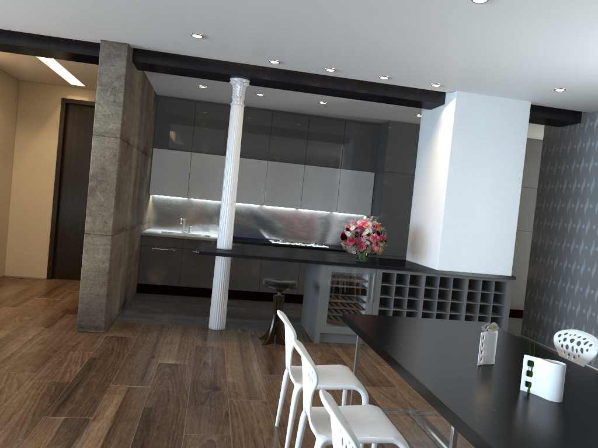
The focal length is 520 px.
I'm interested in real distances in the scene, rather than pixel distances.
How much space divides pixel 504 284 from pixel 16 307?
229 inches

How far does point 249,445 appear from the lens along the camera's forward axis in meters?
3.22

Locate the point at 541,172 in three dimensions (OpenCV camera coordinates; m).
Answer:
(3.35, -0.71, 7.18)

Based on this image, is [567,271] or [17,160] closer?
[567,271]

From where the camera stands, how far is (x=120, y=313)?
20.7 ft

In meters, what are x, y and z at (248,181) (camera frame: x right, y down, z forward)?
(-0.80, -0.68, 8.22)

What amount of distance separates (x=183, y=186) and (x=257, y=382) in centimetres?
441

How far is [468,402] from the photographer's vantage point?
2.28 m

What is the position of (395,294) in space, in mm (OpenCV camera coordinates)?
(1135, 838, 6116)

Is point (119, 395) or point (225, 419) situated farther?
point (119, 395)

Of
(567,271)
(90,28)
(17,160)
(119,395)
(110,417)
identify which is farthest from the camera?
(17,160)

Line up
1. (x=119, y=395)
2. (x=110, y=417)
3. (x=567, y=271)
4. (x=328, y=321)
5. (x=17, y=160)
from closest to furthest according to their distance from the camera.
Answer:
(x=110, y=417), (x=119, y=395), (x=328, y=321), (x=567, y=271), (x=17, y=160)

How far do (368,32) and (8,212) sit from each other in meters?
6.32

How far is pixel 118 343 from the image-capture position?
5.09 meters

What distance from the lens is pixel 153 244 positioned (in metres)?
7.63

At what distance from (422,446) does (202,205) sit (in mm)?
5857

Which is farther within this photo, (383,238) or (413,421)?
(383,238)

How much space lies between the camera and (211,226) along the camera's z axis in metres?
8.53

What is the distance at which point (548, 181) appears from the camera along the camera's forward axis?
23.0 feet

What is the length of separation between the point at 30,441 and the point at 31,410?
443mm

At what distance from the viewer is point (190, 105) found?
802 centimetres

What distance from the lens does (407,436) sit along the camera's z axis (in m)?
3.59

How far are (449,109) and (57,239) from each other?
6.12 m
